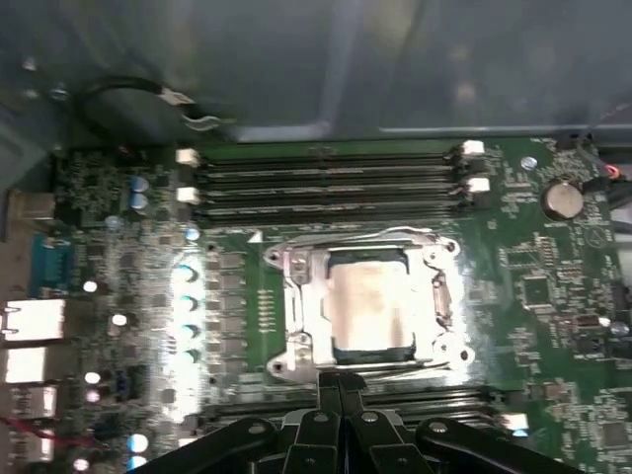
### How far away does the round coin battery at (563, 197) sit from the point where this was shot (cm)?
Its depth is about 21.3 cm.

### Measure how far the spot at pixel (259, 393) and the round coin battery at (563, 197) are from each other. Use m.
Around 0.192 m, point to point.

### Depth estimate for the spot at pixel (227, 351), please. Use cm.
18.9 cm from the camera.

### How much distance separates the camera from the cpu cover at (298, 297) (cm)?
That's 19.6 cm.

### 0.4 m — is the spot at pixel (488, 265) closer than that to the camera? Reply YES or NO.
YES

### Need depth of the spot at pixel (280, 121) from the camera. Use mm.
205 mm from the camera.

